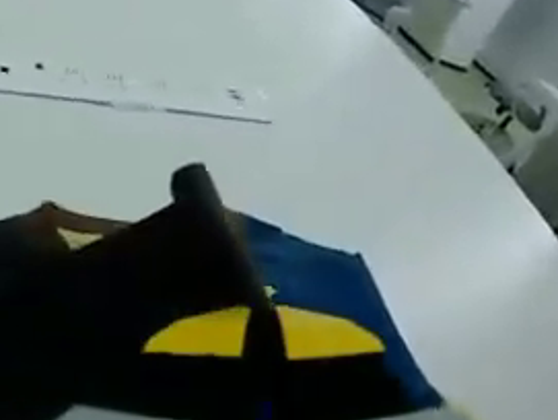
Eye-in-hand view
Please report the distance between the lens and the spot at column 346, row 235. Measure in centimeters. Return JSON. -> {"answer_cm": 37.7}
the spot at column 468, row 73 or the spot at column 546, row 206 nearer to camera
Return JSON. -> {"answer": "spot at column 546, row 206"}
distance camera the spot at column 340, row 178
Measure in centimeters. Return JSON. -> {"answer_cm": 43.1}
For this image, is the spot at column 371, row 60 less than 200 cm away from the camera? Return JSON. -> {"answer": true}
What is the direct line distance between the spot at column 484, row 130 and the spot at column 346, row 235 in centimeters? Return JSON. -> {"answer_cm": 304.9}
